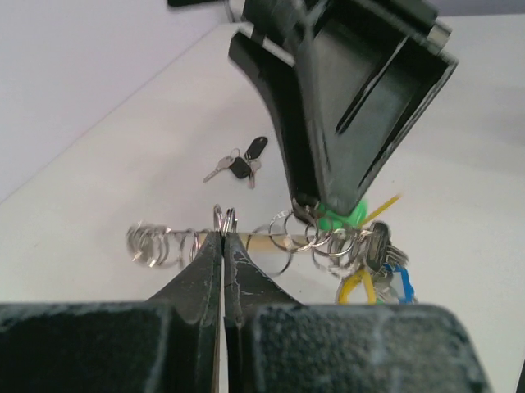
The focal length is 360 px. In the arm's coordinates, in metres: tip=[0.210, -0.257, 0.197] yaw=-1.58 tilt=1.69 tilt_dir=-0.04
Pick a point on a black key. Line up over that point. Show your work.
Black key: pixel (257, 145)
Going straight down, the gripper lands at: (298, 387)
Offset right in the image ~ -0.009 m
Offset up in the image ~ 0.306 m
Image right, in the arm's axes = (cos(yaw), sin(yaw)) = (cos(-1.58), sin(-1.58)) = (-0.009, -1.000)
Image up, in the arm's axes = (-sin(yaw), cos(yaw)) = (1.000, -0.009)
Move = offset right * image right + offset up * image up = -0.009 * (-0.009, -1.000) + 0.306 * (1.000, -0.009) = (0.306, 0.006) m
New position = tip + move = (0.210, -0.257) + (0.306, 0.006) = (0.516, -0.251) m
Length of the move = sqrt(0.306**2 + 0.006**2) = 0.306 m
Lined up before moving (within 0.02 m)? 0.306 >= 0.02, so no
